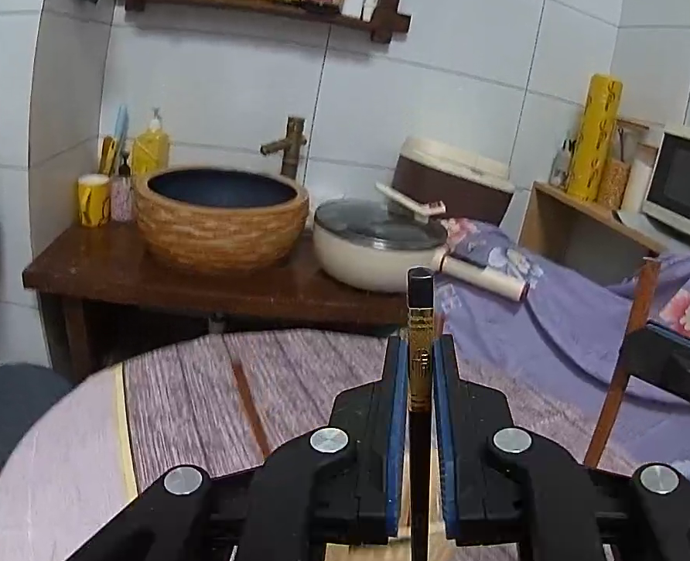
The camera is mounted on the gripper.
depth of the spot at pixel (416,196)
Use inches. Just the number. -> 43.3
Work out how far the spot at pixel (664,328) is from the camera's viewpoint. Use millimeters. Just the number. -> 146
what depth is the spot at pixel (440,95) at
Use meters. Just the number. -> 1.221
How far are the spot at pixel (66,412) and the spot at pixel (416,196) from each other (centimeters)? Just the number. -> 87.2
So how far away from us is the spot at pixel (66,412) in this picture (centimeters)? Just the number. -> 50.1
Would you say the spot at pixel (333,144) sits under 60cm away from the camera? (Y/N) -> N
